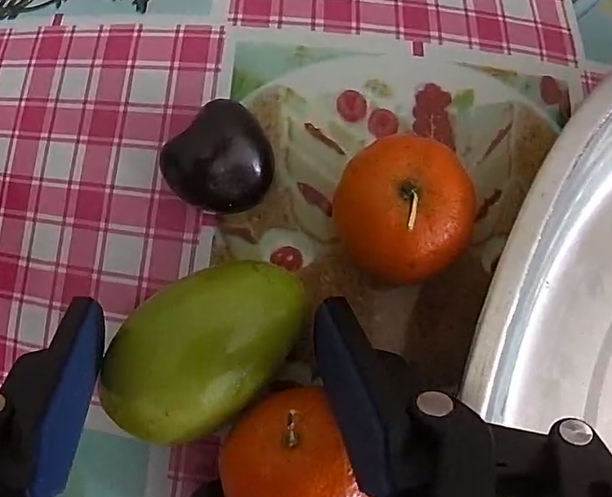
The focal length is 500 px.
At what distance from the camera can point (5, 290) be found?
0.136 meters

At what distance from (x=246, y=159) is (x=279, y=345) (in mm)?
46

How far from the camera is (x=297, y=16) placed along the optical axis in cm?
14.7

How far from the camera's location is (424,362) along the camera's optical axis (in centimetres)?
13.9

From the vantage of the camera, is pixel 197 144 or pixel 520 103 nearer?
pixel 197 144

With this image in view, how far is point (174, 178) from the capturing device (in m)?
0.124

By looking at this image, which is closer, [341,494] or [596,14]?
[341,494]

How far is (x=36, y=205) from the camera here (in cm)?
14.0

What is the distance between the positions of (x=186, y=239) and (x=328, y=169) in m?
0.045

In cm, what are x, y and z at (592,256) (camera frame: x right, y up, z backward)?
(9.2, -0.6, -14.2)

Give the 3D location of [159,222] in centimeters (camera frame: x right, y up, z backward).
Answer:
(-4.2, 0.7, -14.1)

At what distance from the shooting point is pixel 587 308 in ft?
0.463

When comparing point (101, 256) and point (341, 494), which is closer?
point (341, 494)

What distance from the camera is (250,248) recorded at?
0.463ft

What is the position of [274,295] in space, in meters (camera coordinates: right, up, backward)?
(-0.007, -0.011, -0.114)

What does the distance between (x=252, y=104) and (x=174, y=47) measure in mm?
32

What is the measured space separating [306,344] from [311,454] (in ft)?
0.126

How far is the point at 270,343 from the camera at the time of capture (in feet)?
0.370

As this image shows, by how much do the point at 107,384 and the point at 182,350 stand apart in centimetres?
2.2

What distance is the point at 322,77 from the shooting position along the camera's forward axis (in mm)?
145

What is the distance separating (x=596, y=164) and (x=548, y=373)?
0.062m
